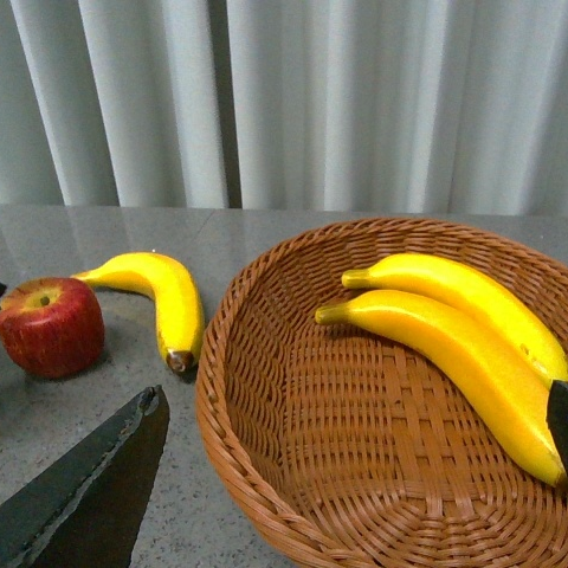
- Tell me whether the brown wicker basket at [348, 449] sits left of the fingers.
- no
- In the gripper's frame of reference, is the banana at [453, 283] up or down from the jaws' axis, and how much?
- 11.0 cm down
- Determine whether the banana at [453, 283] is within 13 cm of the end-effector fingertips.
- no
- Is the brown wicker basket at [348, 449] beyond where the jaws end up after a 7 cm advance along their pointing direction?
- yes
